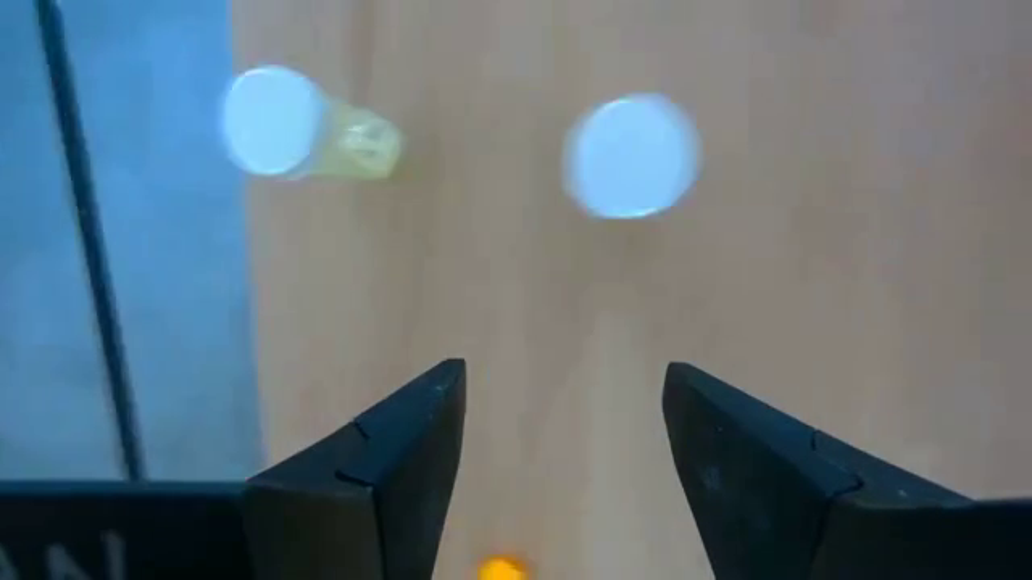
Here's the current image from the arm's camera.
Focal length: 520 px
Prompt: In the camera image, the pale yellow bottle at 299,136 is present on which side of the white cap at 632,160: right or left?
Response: Left

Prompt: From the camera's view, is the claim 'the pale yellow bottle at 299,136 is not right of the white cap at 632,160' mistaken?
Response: No

